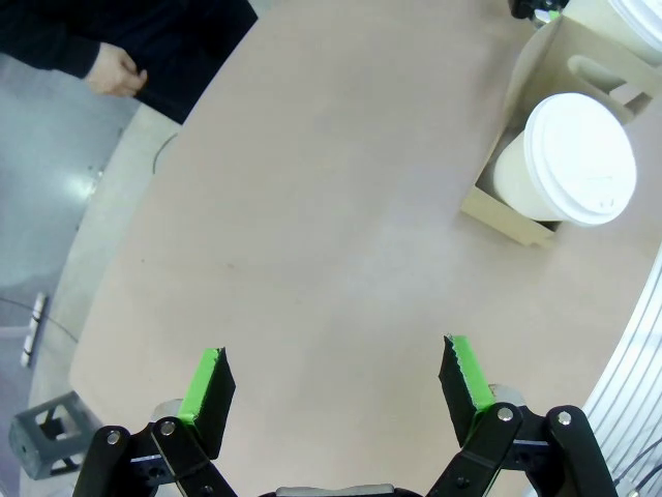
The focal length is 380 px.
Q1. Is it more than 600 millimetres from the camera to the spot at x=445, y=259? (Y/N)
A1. N.

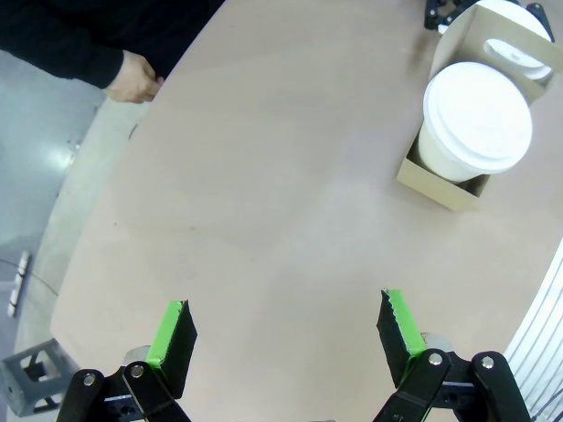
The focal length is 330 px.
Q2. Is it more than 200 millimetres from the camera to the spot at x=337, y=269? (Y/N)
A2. Y.

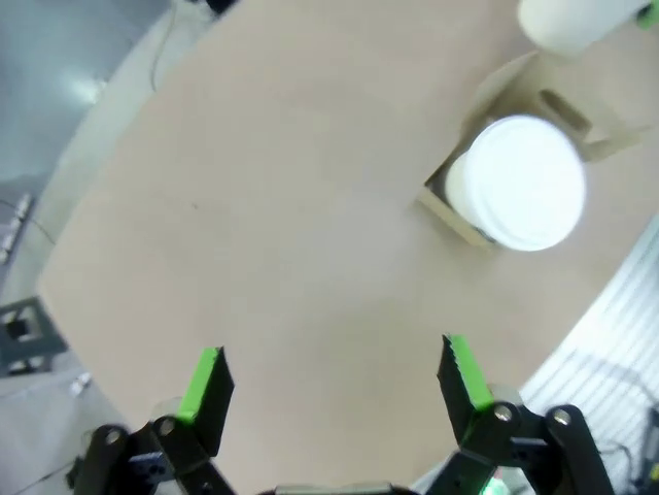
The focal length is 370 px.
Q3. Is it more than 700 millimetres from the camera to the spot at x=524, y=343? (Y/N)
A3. N.

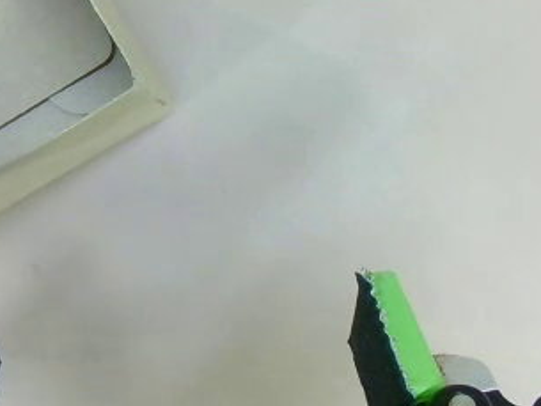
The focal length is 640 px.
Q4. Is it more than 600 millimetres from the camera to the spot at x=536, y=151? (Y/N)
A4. N.

